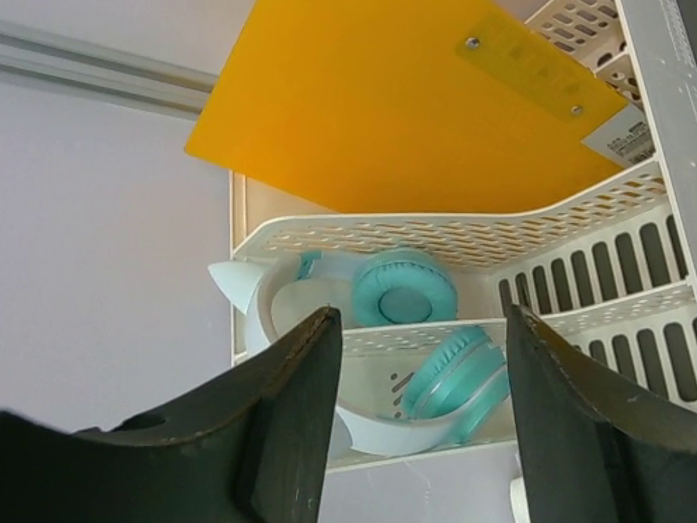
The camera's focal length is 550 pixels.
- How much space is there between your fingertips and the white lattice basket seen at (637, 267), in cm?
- 34.0cm.
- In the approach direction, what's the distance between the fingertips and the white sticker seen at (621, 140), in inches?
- 8.6in.
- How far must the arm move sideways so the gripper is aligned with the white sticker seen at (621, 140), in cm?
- 13.7cm to the right.
